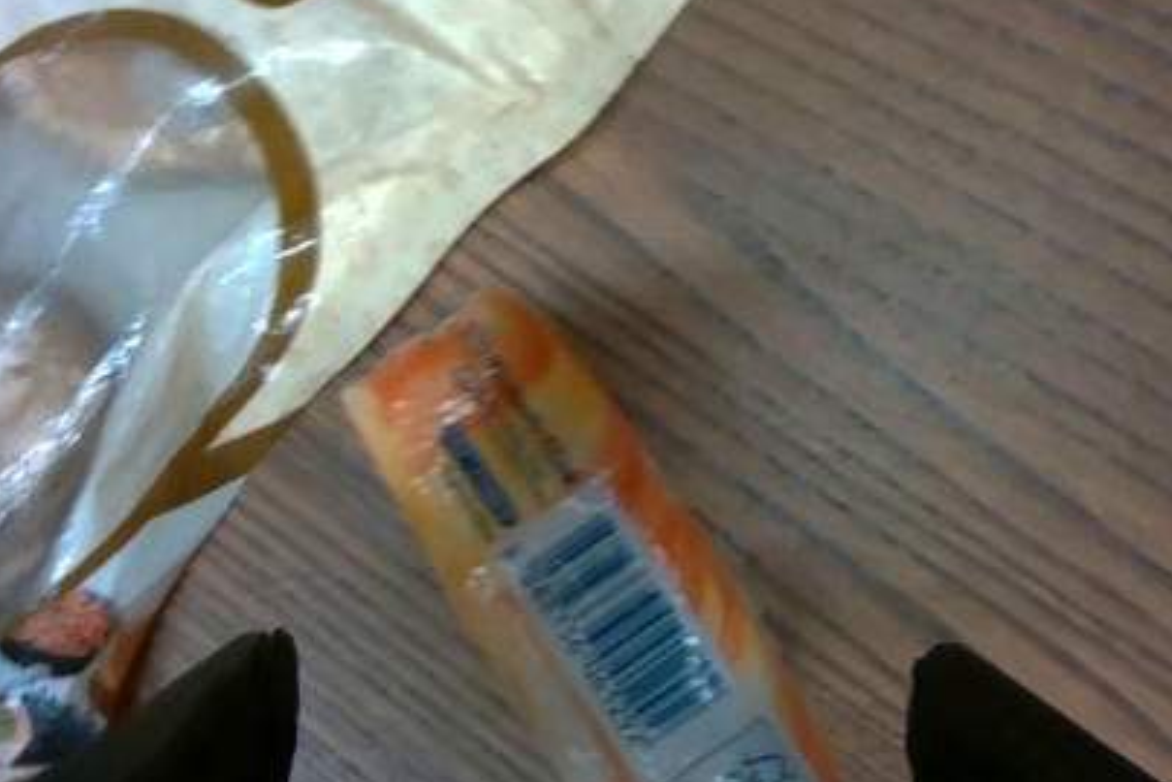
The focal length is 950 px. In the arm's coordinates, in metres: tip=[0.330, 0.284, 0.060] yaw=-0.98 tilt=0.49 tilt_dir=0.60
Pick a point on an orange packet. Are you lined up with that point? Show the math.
Orange packet: at (603, 609)
Spot straight below the gripper: (610, 651)
Gap right in the picture ≈ -0.001 m
Gap up in the picture ≈ 0.006 m
Picture right, in the arm's axes = (cos(yaw), sin(yaw)) = (cos(-0.98), sin(-0.98)) = (0.557, -0.830)
Picture up, in the arm's axes = (-sin(yaw), cos(yaw)) = (0.830, 0.557)
Move = gap right × picture right + gap up × picture up = -0.001 × (0.557, -0.830) + 0.006 × (0.830, 0.557) = (0.004, 0.004) m
Target = tip + move = (0.330, 0.284) + (0.004, 0.004) = (0.334, 0.288) m
Distance to move = √(0.004² + 0.004²) = 0.006 m
Lined up (within 0.02 m)? 0.006 < 0.02, so yes
